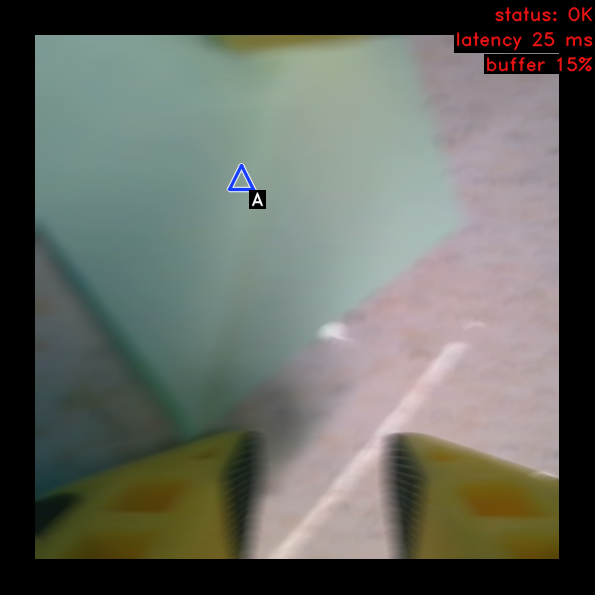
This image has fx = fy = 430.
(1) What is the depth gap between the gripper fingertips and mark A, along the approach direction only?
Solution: 21 mm
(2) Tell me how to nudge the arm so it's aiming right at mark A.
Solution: 17 mm to the left and 55 mm up
